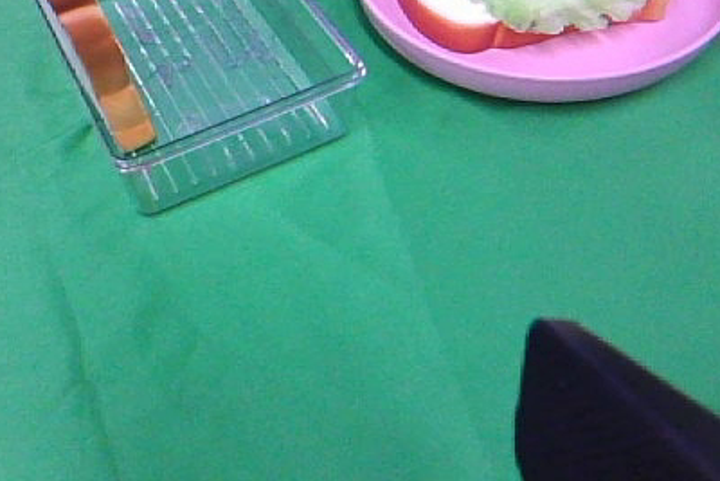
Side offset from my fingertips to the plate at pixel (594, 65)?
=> My estimate is 20.0 centimetres to the right.
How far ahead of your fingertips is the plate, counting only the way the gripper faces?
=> Still 36.4 centimetres.
